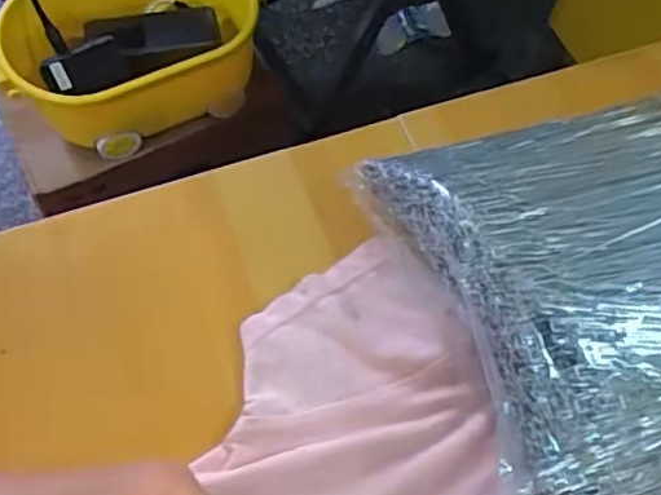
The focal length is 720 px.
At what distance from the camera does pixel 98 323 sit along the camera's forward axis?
46.4cm

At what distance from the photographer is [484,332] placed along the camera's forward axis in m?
0.329

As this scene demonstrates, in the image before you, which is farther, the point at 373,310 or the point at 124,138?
the point at 124,138

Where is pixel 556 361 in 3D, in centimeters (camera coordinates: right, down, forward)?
(9.5, 4.7, 29.6)

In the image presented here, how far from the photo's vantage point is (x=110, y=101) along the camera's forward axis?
64.9 centimetres

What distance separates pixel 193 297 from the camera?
469 mm

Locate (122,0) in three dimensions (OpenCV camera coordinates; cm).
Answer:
(-20.7, -24.9, 71.6)

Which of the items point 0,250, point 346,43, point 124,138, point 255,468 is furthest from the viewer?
point 346,43

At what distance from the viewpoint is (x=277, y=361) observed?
35.6cm

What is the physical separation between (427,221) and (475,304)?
4.8 cm

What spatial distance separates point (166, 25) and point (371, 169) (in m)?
0.458

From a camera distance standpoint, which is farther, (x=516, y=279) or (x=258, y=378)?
(x=258, y=378)

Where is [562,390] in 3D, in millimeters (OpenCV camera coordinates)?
(97, 59, 296)

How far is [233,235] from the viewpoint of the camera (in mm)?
446

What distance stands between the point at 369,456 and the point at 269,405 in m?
0.052

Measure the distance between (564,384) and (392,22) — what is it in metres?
0.938

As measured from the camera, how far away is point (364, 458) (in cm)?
33.6

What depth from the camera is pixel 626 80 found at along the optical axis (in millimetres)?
463

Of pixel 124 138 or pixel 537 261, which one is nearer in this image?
pixel 537 261

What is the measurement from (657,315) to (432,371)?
0.352 feet

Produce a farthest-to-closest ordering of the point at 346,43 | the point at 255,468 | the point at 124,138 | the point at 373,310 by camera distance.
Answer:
1. the point at 346,43
2. the point at 124,138
3. the point at 373,310
4. the point at 255,468

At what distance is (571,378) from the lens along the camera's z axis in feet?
0.968

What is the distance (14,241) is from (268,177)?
14.7 centimetres
